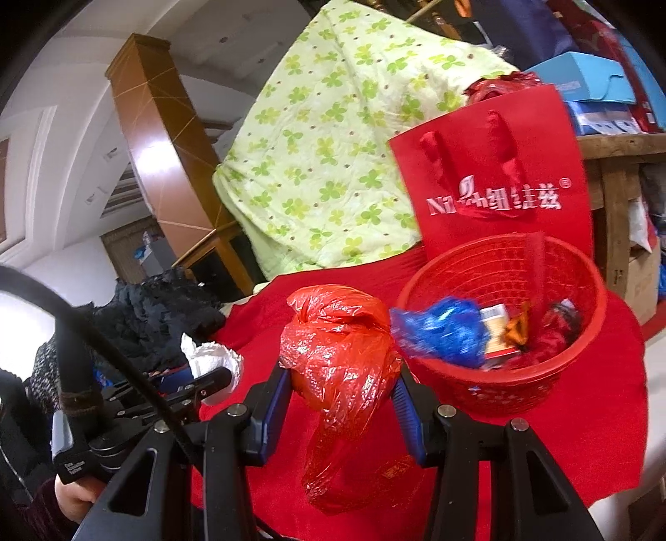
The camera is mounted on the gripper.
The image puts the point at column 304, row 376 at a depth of 3.9 in.
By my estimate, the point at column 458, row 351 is 7.2 in from the camera.
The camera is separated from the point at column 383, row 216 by 40.9 in.
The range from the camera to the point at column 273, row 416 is 3.1 in.
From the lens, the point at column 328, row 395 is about 3.6 in away.
